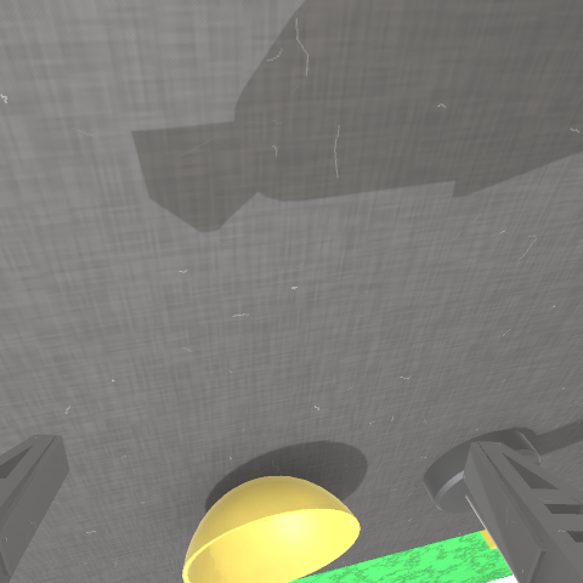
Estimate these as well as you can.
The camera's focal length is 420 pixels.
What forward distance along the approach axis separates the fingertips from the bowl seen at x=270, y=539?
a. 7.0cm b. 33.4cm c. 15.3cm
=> c. 15.3cm
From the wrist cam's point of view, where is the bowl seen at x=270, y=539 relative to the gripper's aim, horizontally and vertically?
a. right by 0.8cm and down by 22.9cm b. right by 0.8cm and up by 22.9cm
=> a. right by 0.8cm and down by 22.9cm
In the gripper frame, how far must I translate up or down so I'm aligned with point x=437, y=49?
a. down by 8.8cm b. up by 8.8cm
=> b. up by 8.8cm
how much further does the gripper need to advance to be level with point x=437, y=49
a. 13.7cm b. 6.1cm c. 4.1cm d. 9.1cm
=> d. 9.1cm
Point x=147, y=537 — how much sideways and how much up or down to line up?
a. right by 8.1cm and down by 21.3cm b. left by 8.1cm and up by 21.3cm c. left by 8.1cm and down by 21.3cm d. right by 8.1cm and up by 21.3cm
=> c. left by 8.1cm and down by 21.3cm
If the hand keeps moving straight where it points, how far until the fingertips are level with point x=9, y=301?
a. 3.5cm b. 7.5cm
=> b. 7.5cm
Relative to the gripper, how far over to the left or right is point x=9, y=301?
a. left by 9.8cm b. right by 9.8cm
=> a. left by 9.8cm
